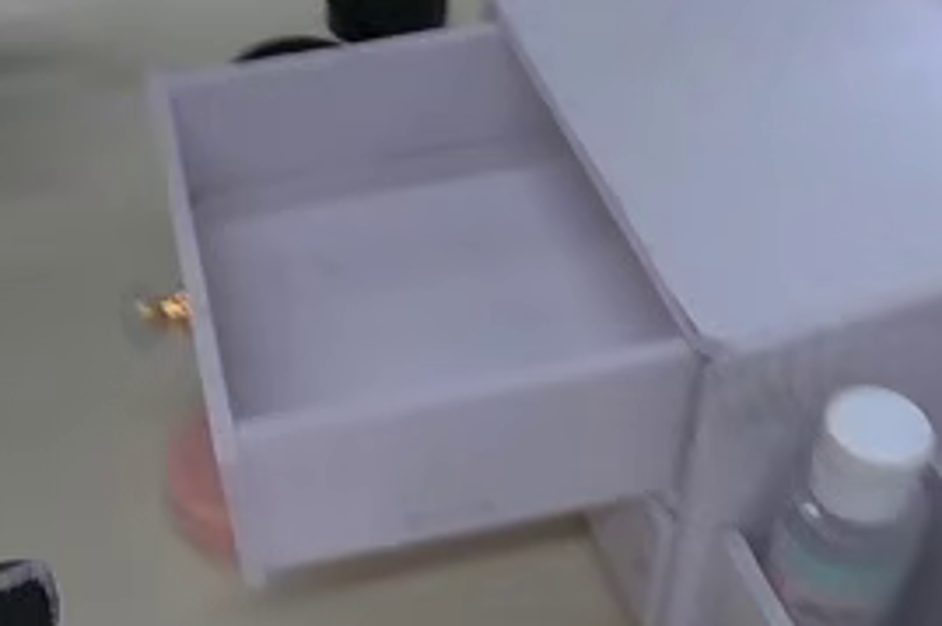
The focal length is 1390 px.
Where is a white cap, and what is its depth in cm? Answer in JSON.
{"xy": [870, 456], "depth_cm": 28.0}
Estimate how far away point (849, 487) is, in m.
0.288
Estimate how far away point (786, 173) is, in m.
0.329
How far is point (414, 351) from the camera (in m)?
0.358
